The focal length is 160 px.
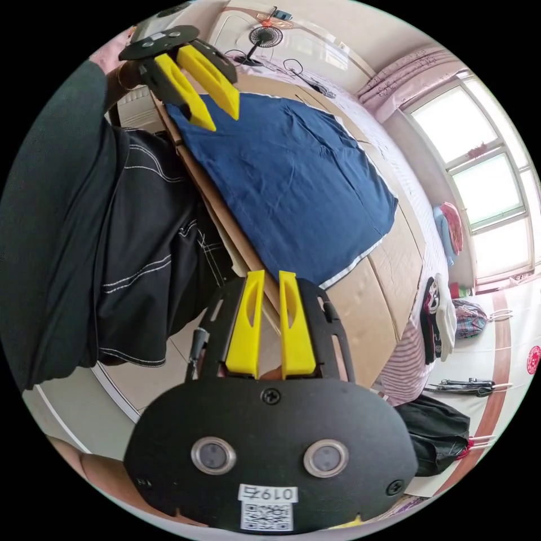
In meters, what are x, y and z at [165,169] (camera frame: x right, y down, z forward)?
(-0.228, -0.228, 0.250)

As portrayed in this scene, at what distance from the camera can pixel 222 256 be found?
33.1 cm

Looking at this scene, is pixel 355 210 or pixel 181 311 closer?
pixel 181 311

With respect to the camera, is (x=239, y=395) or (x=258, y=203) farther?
(x=258, y=203)

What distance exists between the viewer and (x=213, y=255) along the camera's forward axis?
32.3 centimetres

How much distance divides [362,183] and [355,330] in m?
0.56

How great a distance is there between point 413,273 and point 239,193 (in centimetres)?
91.7

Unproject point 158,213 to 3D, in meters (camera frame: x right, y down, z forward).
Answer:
(-0.210, -0.115, 0.237)

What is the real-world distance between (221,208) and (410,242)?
997 mm

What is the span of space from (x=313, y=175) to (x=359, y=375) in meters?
0.62

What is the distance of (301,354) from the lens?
64 mm

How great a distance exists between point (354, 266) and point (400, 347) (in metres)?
0.77

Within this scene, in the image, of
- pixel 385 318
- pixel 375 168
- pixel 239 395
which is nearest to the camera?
pixel 239 395

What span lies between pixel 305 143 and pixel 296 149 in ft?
0.25

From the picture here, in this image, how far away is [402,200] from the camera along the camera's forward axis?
2.569 ft

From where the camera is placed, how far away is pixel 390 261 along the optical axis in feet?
1.73

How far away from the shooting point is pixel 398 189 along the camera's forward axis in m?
0.81

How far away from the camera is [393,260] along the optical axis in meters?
0.54

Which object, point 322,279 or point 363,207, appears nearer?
point 322,279

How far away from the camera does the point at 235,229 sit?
0.30 meters

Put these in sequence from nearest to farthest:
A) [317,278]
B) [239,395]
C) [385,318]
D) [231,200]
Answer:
1. [239,395]
2. [231,200]
3. [317,278]
4. [385,318]

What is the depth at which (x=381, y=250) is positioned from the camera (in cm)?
50.5

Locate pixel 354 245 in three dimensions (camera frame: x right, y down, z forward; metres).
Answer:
(0.238, -0.085, 0.414)
